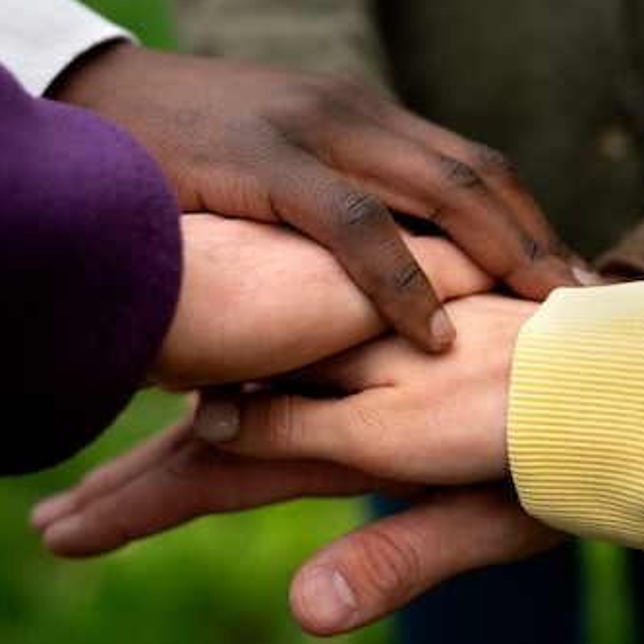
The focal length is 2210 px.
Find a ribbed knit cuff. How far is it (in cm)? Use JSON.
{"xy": [606, 414], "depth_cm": 73.6}
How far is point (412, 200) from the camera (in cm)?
83.5
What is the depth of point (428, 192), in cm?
83.1
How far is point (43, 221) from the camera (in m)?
0.694
